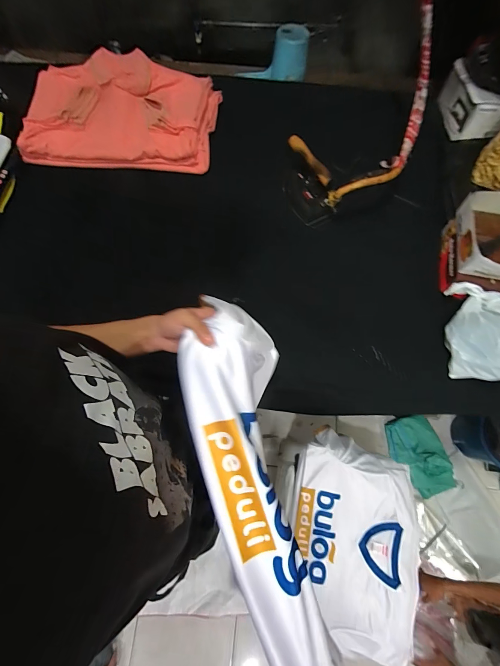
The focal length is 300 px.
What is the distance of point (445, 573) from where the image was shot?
118.1cm

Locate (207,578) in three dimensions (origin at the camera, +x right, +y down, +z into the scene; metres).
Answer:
(-0.165, 0.959, 1.172)

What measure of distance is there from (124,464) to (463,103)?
1.260 m

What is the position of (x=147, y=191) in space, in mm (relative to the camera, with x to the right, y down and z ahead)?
(-308, -426, 904)

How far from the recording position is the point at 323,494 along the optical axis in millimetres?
950

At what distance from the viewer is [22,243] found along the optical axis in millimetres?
1001

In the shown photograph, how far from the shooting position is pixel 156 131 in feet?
2.715

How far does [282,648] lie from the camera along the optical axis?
0.386 meters

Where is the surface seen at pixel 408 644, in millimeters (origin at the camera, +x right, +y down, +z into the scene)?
(418, 824, 795)

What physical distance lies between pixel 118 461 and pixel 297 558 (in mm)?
324

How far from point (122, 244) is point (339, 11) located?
49.26 inches

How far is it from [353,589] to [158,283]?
45.44 inches

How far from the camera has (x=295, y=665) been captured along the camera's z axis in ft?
1.254

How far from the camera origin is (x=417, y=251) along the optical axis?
0.798m

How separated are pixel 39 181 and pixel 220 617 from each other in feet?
5.550

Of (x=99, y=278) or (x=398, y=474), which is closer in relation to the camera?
(x=398, y=474)

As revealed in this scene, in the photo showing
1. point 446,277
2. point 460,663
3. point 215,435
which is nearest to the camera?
point 215,435

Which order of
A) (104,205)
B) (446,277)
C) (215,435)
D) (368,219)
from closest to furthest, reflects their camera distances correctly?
1. (215,435)
2. (446,277)
3. (368,219)
4. (104,205)

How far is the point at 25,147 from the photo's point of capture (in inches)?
32.15

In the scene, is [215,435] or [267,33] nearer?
[215,435]

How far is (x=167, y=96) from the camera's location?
33.27 inches

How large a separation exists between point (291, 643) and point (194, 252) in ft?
3.199

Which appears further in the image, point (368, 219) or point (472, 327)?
point (368, 219)
